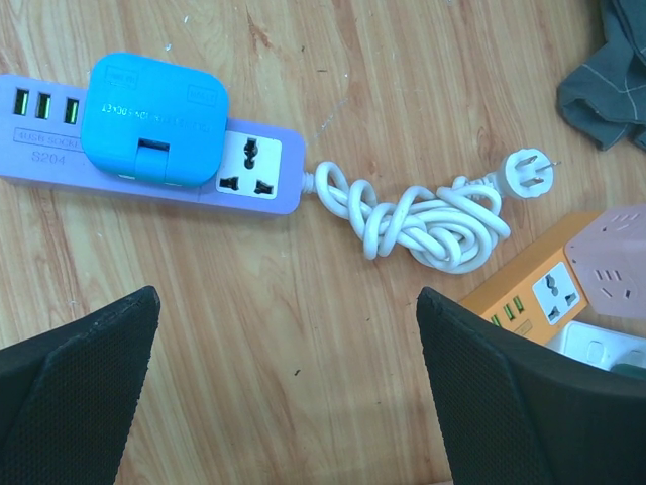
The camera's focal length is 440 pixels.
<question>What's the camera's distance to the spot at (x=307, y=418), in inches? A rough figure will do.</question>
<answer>11 inches</answer>
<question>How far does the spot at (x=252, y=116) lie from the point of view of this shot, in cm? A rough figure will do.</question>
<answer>27 centimetres</answer>
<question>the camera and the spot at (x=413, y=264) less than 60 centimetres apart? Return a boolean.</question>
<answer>true</answer>
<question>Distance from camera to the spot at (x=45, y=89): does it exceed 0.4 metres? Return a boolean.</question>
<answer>false</answer>
